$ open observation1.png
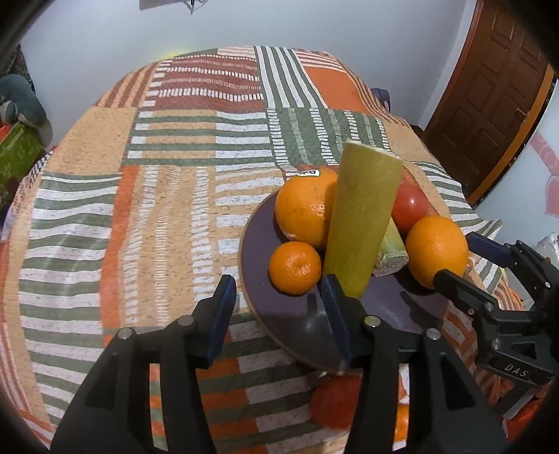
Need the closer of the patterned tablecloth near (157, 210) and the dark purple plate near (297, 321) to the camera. the dark purple plate
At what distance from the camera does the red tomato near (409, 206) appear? 170 mm
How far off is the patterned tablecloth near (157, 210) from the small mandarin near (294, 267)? 151 mm
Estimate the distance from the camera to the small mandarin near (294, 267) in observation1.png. 140 mm
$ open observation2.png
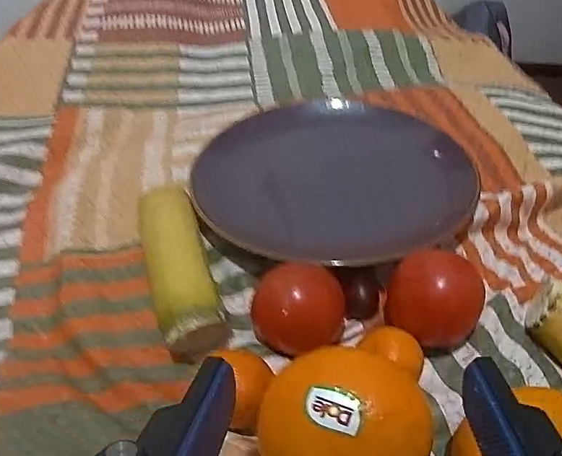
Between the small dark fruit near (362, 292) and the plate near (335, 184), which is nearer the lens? the small dark fruit
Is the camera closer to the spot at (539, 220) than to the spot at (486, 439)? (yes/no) no
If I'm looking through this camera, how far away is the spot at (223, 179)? 306 mm
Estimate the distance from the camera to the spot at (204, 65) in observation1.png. 299 mm
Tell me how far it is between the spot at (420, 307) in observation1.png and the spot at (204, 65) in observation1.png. 478 mm
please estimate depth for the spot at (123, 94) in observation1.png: 223 mm
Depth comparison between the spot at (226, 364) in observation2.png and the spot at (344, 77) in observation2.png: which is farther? the spot at (344, 77) in observation2.png
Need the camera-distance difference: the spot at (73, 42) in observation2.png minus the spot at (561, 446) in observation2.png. 364 mm
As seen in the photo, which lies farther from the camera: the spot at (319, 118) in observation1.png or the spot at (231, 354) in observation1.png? the spot at (319, 118) in observation1.png
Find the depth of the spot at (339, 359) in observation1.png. 117 mm
